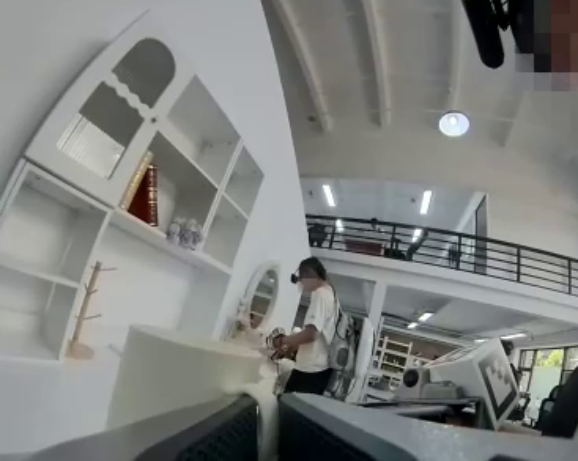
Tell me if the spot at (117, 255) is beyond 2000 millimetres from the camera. No.
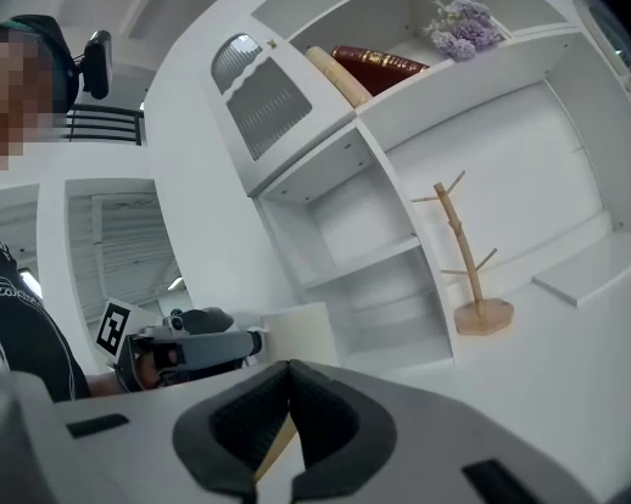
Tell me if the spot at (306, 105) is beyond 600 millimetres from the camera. No.
